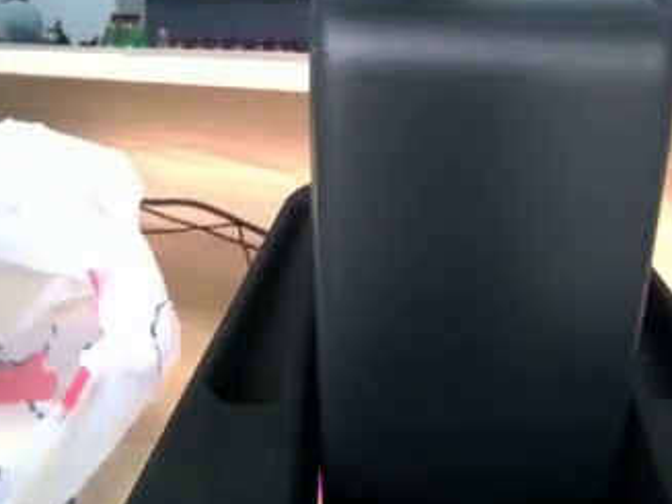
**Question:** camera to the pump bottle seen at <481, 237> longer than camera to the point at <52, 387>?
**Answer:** No.

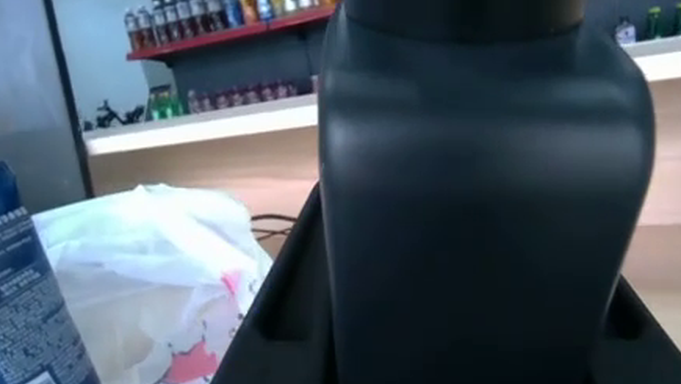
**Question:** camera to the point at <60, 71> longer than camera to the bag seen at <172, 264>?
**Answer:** Yes.

